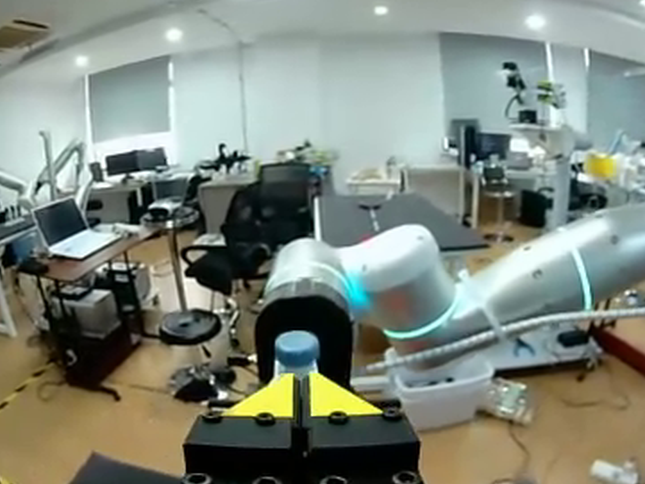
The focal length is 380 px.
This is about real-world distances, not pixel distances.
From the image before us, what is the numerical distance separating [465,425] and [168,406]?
4.593 feet

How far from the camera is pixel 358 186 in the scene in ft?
10.49

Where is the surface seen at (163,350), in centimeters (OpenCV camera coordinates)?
(-96.8, 67.9, 212.2)

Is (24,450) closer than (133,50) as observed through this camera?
Yes

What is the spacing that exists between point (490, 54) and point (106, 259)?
16.587 feet

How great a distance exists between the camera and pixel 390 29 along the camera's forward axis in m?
4.31

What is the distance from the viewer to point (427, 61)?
4.45m

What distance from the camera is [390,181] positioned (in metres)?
3.20

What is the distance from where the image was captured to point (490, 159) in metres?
4.38

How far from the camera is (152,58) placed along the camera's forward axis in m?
4.63

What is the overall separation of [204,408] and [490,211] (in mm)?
4020

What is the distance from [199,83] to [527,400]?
5149 mm

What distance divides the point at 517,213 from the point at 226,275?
4.17 meters

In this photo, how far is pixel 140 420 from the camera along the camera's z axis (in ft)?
4.96

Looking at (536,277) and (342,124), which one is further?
(342,124)

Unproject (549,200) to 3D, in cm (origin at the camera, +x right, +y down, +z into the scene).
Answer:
(271.5, -47.1, 393.2)

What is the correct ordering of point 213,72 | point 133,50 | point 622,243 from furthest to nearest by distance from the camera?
1. point 213,72
2. point 133,50
3. point 622,243

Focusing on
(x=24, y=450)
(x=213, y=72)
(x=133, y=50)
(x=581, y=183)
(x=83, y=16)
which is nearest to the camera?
(x=24, y=450)

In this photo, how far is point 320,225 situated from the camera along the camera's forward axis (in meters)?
1.85

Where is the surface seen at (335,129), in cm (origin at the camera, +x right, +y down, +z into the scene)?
(17.3, -145.6, 477.0)

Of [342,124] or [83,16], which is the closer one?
[83,16]

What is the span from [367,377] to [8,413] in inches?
76.87

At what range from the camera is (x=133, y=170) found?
500.3 cm
